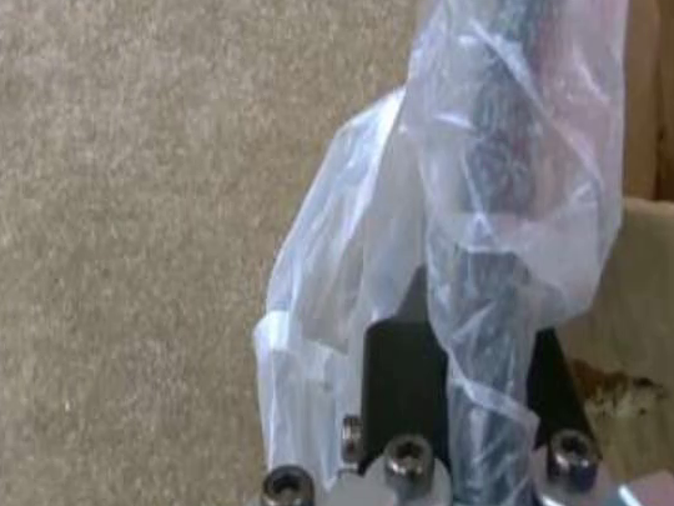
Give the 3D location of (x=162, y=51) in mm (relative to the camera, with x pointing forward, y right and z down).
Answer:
(437, -118, -102)

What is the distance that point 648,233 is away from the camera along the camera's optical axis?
141 millimetres

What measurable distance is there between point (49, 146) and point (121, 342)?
0.364 feet

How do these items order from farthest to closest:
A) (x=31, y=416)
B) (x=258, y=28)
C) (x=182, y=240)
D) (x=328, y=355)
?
(x=258, y=28) > (x=182, y=240) > (x=31, y=416) > (x=328, y=355)

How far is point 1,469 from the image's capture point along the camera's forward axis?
0.331m

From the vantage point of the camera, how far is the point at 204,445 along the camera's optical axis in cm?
34.7

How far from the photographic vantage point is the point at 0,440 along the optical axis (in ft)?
1.101

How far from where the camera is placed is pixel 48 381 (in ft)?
1.147

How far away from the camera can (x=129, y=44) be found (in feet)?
1.430

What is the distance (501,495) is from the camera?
9.6cm

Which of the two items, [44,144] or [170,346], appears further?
[44,144]

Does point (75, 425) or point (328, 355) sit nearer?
point (328, 355)

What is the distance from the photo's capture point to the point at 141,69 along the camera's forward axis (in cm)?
43.0

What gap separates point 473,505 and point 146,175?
0.343m

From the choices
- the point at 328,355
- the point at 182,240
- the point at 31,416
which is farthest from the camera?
the point at 182,240

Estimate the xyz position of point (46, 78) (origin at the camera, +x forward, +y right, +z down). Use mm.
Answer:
(418, -187, -84)

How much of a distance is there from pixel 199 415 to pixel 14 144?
0.175 metres

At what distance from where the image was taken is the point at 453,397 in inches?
4.03

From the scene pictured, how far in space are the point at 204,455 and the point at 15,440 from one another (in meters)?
0.098

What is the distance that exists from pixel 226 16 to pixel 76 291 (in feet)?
0.599

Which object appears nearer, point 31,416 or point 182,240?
point 31,416

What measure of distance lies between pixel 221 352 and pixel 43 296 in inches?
4.10

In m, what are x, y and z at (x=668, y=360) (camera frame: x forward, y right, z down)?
(0.139, 0.080, 0.019)
